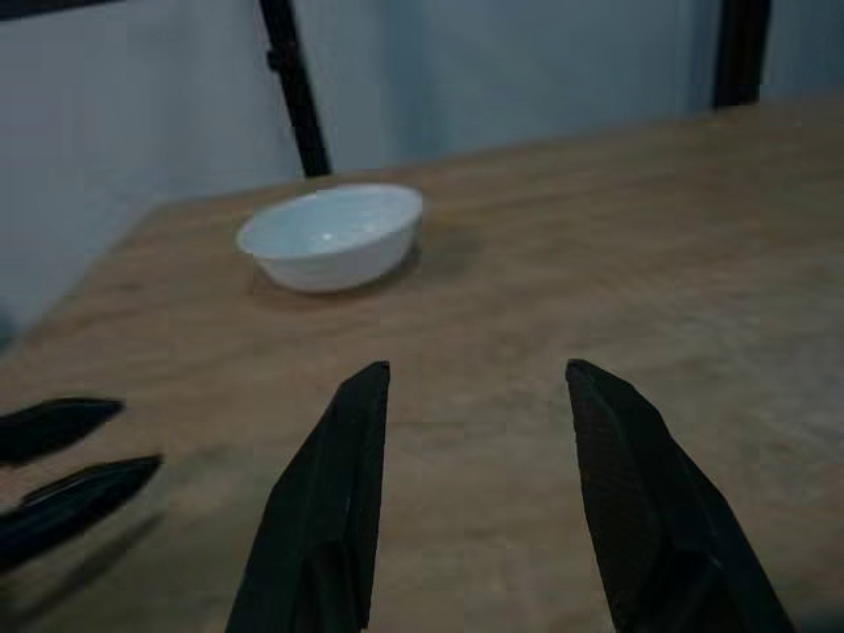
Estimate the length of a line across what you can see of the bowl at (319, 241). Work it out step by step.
Physical size ≈ 12.6 cm
Opposite edges: (253, 256), (418, 221)
Size in pixels = √((418 - 253)² + (256 - 221)²) = 169 px
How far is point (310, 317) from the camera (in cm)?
37.2
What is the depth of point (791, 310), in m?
0.30
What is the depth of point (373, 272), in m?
0.41
